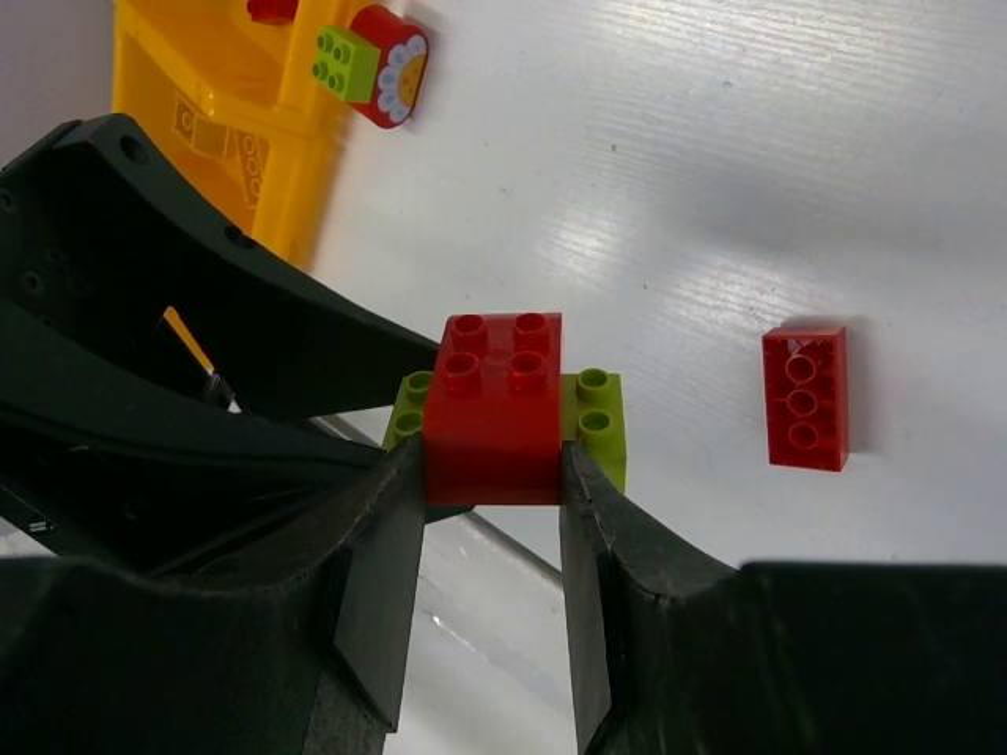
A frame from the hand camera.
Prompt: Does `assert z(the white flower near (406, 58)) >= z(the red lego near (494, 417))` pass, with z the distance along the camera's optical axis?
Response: Yes.

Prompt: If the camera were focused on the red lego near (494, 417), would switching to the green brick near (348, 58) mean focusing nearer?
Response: No.

